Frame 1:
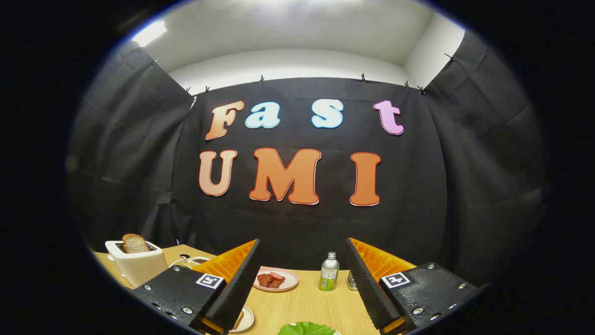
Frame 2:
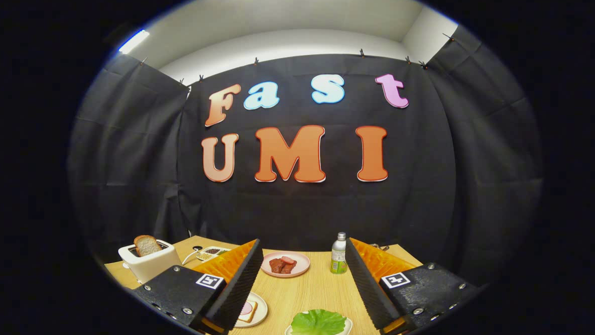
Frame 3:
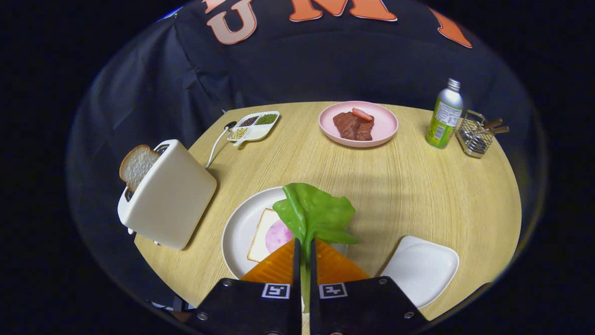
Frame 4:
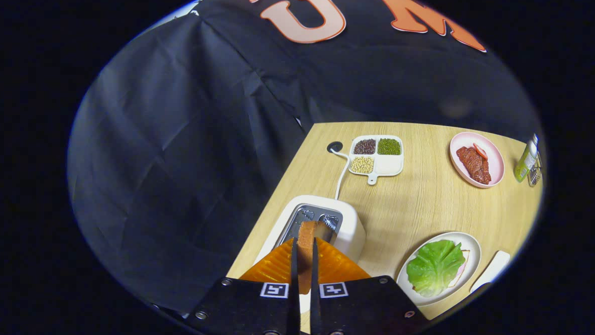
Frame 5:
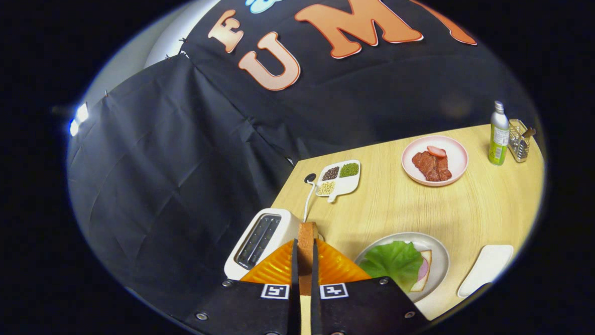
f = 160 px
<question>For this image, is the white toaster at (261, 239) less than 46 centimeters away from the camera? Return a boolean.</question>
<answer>True</answer>
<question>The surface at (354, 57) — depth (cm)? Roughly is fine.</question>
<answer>43 centimeters</answer>
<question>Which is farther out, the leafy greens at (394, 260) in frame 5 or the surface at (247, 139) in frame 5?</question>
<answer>The surface at (247, 139) in frame 5</answer>
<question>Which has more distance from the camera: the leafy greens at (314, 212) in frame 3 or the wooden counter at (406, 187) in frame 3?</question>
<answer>The wooden counter</answer>
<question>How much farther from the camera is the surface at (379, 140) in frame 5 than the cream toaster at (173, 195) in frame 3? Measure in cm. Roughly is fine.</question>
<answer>44 centimeters</answer>
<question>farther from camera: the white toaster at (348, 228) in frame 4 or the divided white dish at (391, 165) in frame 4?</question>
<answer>The divided white dish</answer>
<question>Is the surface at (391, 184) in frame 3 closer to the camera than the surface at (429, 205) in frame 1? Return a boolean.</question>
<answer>True</answer>
